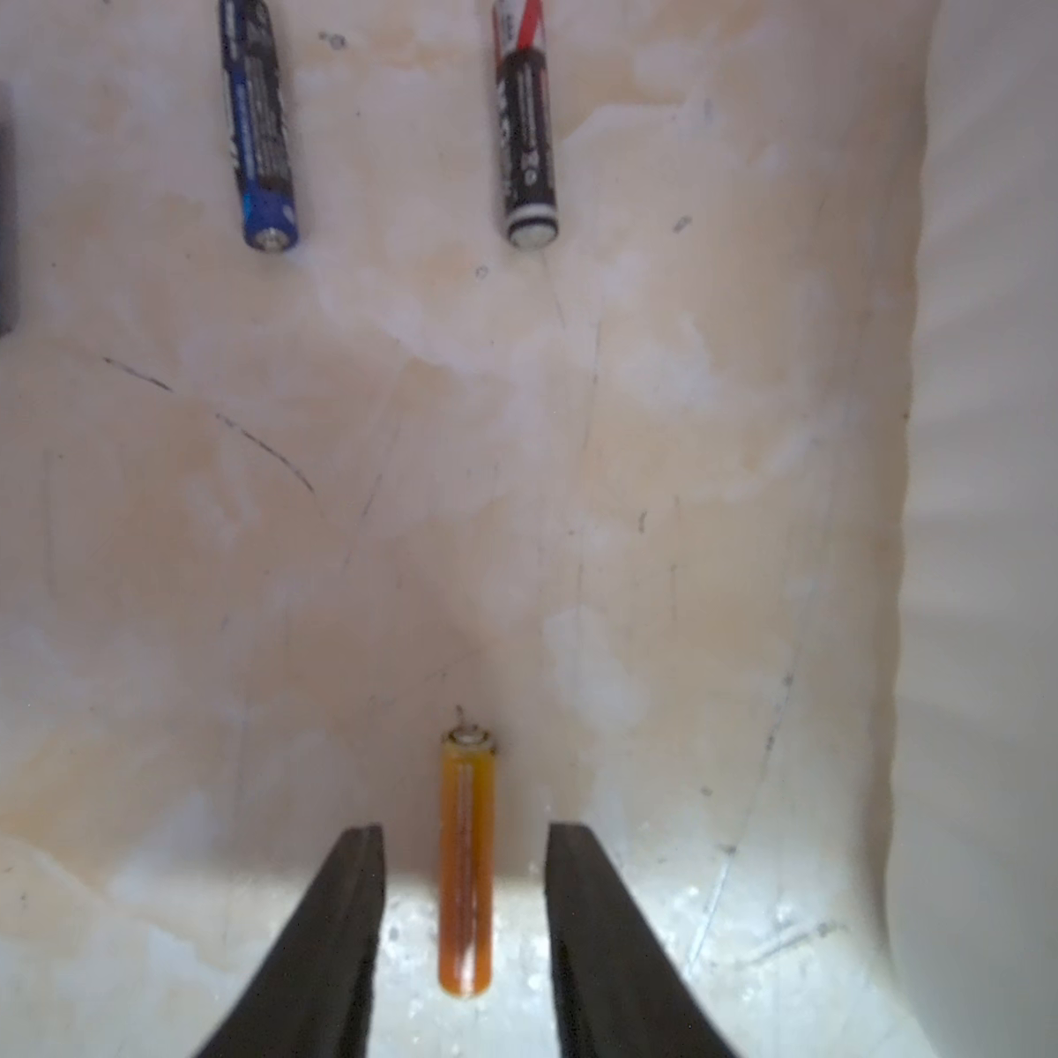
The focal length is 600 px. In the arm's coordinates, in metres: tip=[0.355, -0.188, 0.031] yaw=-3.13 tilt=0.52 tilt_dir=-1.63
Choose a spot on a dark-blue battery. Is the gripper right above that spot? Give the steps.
Dark-blue battery: pixel (260, 127)
Where the gripper would land: (458, 820)
Error right in the image ≈ -0.038 m
Error up in the image ≈ 0.119 m
Image right, in the arm's axes = (cos(yaw), sin(yaw)) = (cos(-3.13), sin(-3.13)) = (-1.000, -0.012)
Image up, in the arm's axes = (-sin(yaw), cos(yaw)) = (0.012, -1.000)
Move = error right * image right + error up * image up = -0.038 * (-1.000, -0.012) + 0.119 * (0.012, -1.000) = (0.039, -0.119) m
New position = tip + move = (0.355, -0.188) + (0.039, -0.119) = (0.394, -0.307) m
Length of the move = sqrt(0.039^2 + (-0.119)^2) = 0.125 m
Lined up (within 0.02 m)? 0.125 >= 0.02, so no
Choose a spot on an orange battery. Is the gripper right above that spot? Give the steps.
Orange battery: pixel (467, 878)
Where the gripper would land: (458, 820)
Error right in the image ≈ 0.002 m
Error up in the image ≈ -0.011 m
Image right, in the arm's axes = (cos(yaw), sin(yaw)) = (cos(-3.13), sin(-3.13)) = (-1.000, -0.012)
Image up, in the arm's axes = (-sin(yaw), cos(yaw)) = (0.012, -1.000)
Move = error right * image right + error up * image up = 0.002 * (-1.000, -0.012) + (-0.011) * (0.012, -1.000) = (-0.002, 0.011) m
New position = tip + move = (0.355, -0.188) + (-0.002, 0.011) = (0.353, -0.177) m
Length of the move = sqrt((-0.002)^2 + 0.011^2) = 0.011 m
Lined up (within 0.02 m)? 0.011 < 0.02, so yes
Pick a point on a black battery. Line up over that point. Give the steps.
Black battery: pixel (523, 136)
Where the gripper would land: (458, 820)
Error right in the image ≈ 0.012 m
Error up in the image ≈ 0.119 m
Image right, in the arm's axes = (cos(yaw), sin(yaw)) = (cos(-3.13), sin(-3.13)) = (-1.000, -0.012)
Image up, in the arm's axes = (-sin(yaw), cos(yaw)) = (0.012, -1.000)
Move = error right * image right + error up * image up = 0.012 * (-1.000, -0.012) + 0.119 * (0.012, -1.000) = (-0.011, -0.119) m
New position = tip + move = (0.355, -0.188) + (-0.011, -0.119) = (0.344, -0.307) m
Length of the move = sqrt((-0.011)^2 + (-0.119)^2) = 0.120 m
Lined up to begin with (within 0.02 m)? 0.120 >= 0.02, so no
